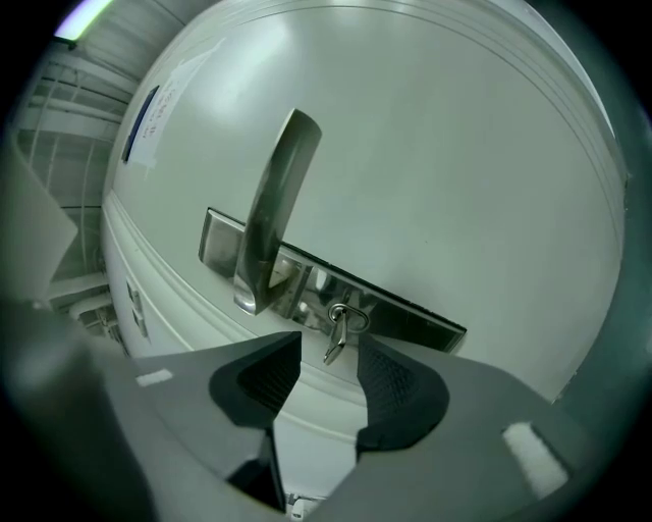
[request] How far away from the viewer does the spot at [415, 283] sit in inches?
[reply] 5.1 inches.
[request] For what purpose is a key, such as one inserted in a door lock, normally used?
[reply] A key is normally used to lock or unlock a door.
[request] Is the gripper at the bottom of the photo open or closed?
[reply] The gripper is open, with a gap between its two jaws.
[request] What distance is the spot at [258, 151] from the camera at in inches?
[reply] 5.3 inches.
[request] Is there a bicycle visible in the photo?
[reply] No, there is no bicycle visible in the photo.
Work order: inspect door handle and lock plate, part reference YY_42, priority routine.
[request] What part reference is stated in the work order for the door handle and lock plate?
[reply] The part reference stated in the work order is YY_42.
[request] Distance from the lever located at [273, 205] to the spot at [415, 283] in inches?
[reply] 5.2 inches.
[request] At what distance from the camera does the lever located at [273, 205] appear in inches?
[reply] 3.0 inches.
